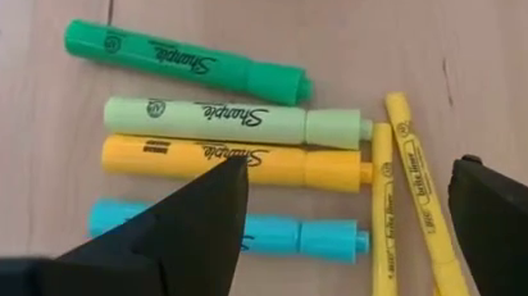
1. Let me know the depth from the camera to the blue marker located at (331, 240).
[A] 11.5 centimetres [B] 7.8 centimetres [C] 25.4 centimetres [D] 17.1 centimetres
D
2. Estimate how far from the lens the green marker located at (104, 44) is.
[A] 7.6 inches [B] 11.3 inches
A
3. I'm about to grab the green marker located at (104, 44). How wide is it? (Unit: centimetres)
1.6 centimetres
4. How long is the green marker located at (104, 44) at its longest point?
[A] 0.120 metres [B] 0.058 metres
A
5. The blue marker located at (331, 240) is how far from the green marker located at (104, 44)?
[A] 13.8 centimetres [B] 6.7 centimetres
A
